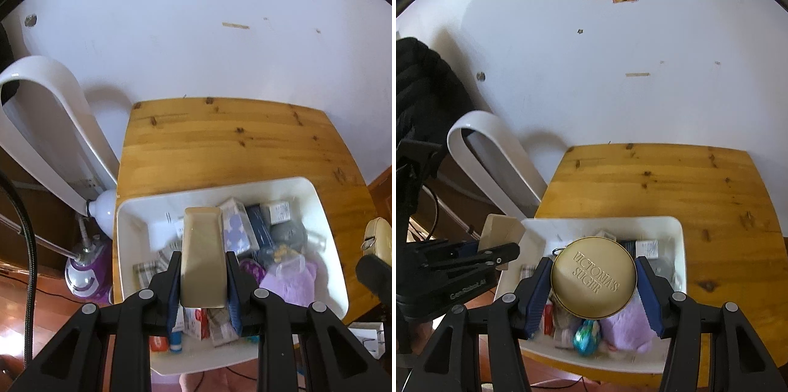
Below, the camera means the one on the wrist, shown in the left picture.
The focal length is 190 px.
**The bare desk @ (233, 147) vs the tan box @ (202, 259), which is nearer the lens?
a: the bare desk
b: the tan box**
b

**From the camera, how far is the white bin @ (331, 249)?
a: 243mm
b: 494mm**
a

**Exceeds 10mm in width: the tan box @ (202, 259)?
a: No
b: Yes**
b

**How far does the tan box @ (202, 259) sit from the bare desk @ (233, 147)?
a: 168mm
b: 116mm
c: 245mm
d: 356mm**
d

